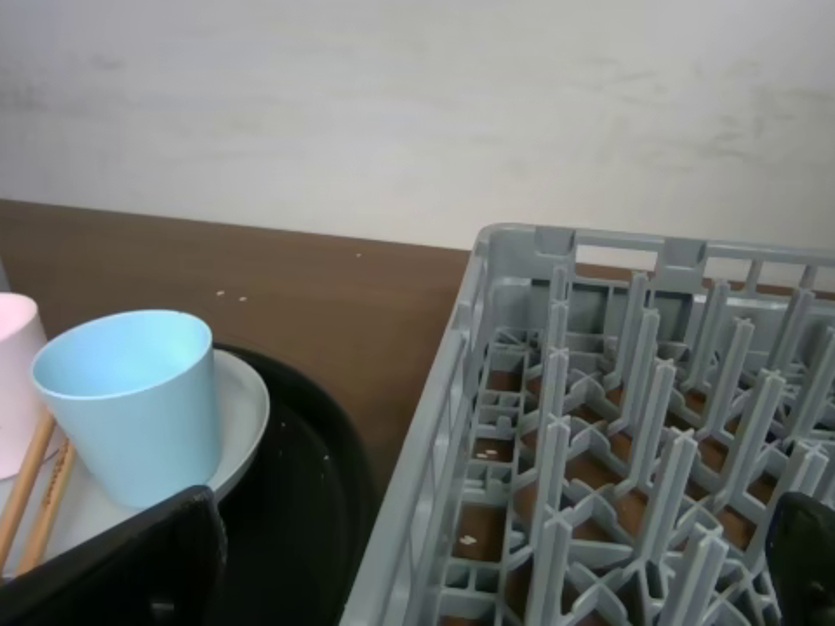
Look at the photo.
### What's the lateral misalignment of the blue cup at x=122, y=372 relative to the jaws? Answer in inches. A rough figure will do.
left: 8 in

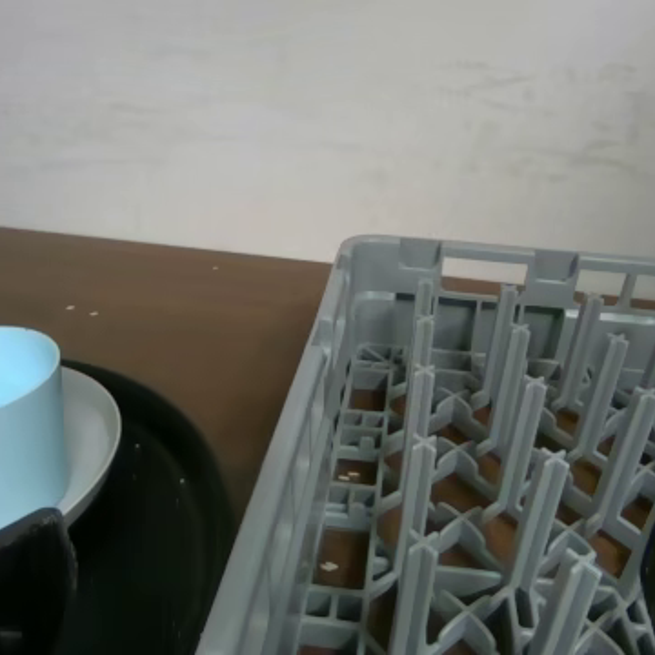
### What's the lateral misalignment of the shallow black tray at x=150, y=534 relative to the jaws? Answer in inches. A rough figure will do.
left: 4 in

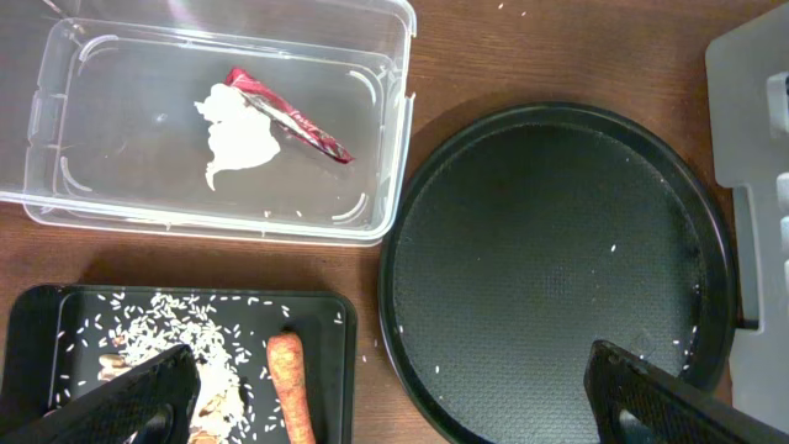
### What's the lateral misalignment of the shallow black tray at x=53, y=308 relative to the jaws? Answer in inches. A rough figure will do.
left: 11 in

